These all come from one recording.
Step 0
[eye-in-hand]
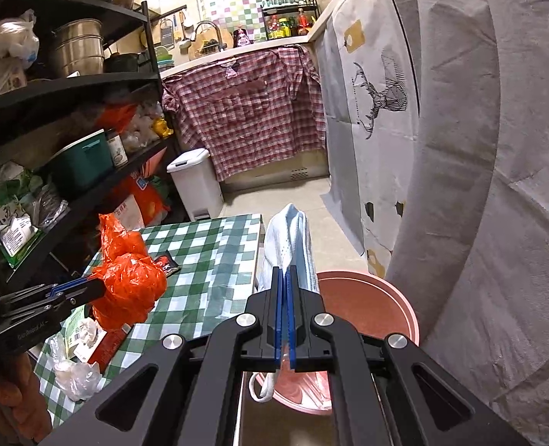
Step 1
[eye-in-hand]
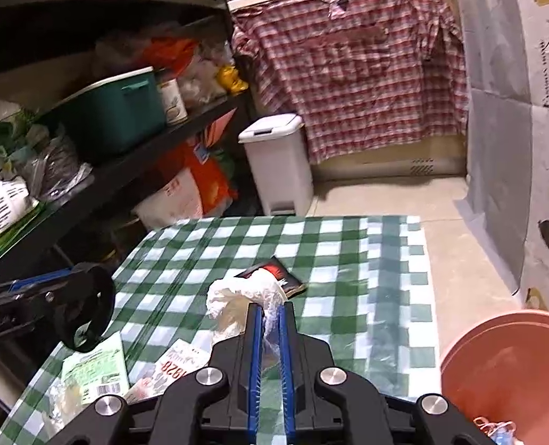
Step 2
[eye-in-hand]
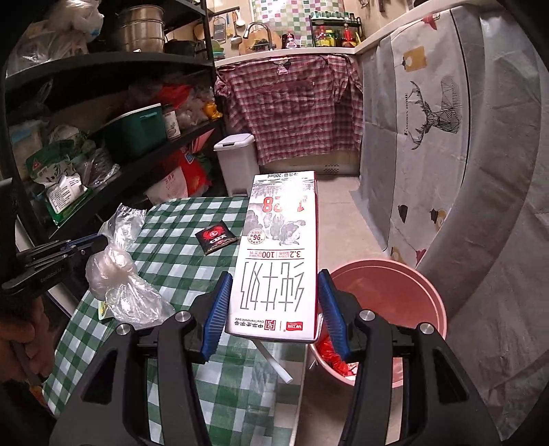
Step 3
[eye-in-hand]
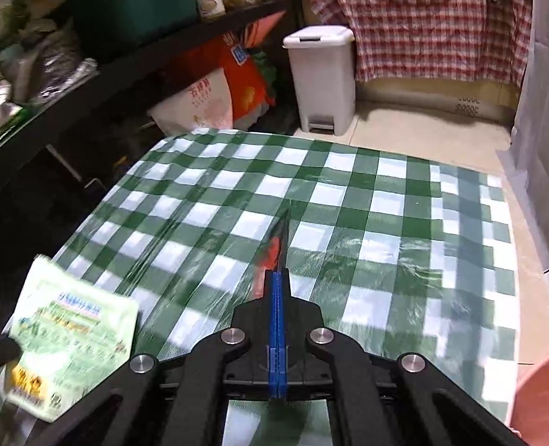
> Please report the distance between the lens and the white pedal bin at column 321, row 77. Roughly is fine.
32 inches
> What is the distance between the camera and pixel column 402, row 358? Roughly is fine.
3 inches
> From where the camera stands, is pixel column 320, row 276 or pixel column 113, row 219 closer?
Pixel column 320, row 276
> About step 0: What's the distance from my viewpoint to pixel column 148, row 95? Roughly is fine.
40 inches
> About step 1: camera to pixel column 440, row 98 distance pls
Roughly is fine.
41 inches
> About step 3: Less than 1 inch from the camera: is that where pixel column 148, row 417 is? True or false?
False
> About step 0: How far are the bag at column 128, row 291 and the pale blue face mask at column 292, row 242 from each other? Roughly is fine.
6 inches
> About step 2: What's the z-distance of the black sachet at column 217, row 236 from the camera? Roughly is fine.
17 inches
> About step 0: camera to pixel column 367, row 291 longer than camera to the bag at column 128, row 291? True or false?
True
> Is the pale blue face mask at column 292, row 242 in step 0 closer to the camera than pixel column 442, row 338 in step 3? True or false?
True
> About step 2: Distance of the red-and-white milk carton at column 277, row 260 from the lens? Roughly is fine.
5 inches
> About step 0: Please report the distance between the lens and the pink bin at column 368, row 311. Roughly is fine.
15 inches
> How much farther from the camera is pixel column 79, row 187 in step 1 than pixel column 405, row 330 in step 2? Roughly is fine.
16 inches
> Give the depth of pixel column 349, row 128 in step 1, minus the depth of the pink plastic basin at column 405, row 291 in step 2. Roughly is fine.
32 inches
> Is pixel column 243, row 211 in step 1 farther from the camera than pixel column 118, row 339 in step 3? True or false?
True
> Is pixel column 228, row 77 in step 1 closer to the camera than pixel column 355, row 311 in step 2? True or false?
False
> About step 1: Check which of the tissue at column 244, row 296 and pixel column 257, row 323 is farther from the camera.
The tissue at column 244, row 296
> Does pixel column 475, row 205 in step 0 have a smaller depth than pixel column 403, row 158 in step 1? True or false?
True
